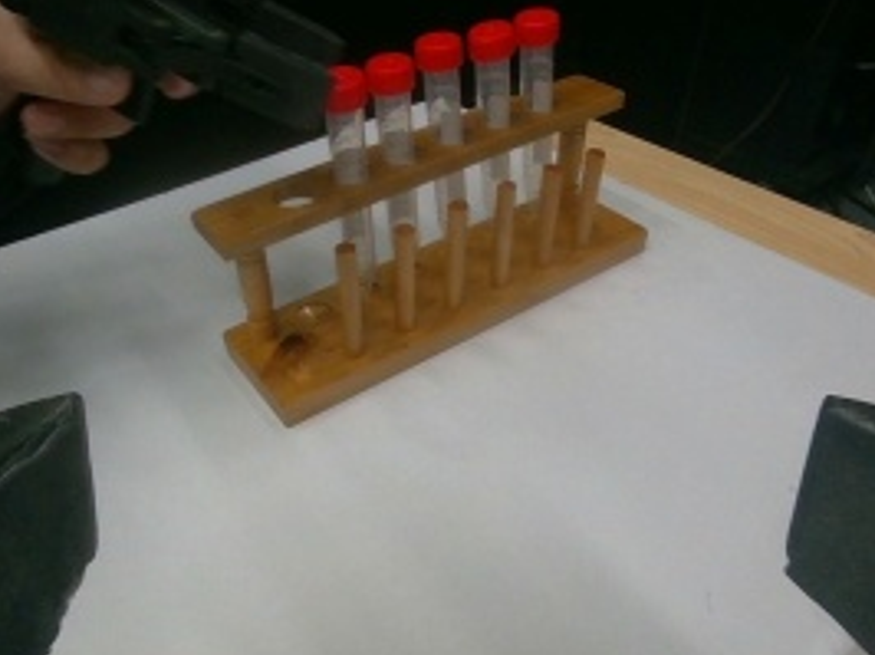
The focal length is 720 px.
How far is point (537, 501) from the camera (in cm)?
29.4
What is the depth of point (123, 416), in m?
0.346
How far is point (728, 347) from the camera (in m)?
0.354
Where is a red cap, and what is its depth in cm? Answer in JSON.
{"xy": [439, 51], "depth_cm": 31.9}
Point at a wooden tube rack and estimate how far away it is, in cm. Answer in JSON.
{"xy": [317, 347], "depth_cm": 35.2}
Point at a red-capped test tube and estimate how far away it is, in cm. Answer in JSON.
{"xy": [347, 100], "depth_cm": 30.0}
